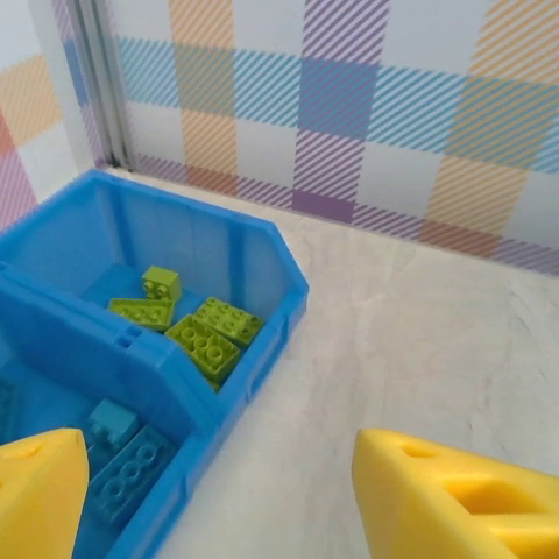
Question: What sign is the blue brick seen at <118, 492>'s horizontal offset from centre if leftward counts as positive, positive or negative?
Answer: positive

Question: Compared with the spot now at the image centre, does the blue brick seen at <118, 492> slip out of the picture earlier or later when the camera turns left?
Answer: later

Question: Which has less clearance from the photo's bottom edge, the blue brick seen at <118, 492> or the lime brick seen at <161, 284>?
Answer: the blue brick

